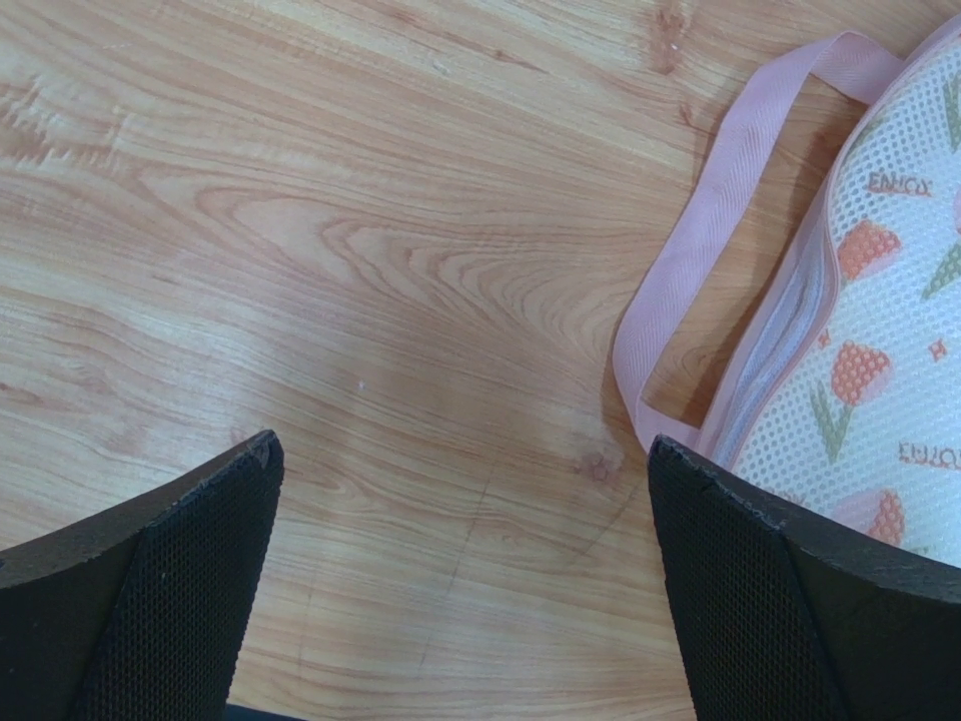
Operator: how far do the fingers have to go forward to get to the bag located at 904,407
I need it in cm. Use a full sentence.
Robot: Moving straight along its axis, the tool tip reaches the level of the bag located at 904,407 after 5.0 centimeters.
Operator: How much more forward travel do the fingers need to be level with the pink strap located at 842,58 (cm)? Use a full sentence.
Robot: In the pointing direction, the distance still to close between the jaws and the pink strap located at 842,58 is 18.7 centimeters.
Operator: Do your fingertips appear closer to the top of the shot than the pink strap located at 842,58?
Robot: No.
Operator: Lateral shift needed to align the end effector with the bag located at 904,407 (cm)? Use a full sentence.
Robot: The left/right displacement of the bag located at 904,407 relative to the tool tip is 14.9 centimeters right.
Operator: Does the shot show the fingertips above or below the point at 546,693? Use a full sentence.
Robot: The fingertips appear above the point at 546,693 in the shot.
